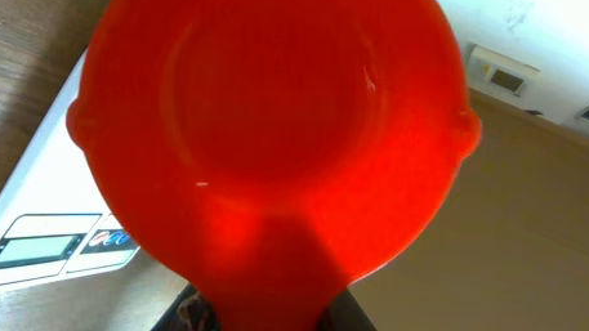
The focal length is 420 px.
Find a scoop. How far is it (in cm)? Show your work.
Pixel: (273, 104)
Endpoints: (132, 233), (435, 2)
Apparent size = √((435 - 132)² + (233 - 2)²) = 381 px
Real size ≈ 7.4 cm
Distance = focal length × real size / apparent size = 420 × 7.4 / 381 = 8.2 cm
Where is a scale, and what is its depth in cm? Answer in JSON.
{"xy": [56, 241], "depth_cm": 26.6}
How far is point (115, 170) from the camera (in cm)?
8.1
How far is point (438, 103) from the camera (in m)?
0.085
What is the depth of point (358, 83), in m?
0.088
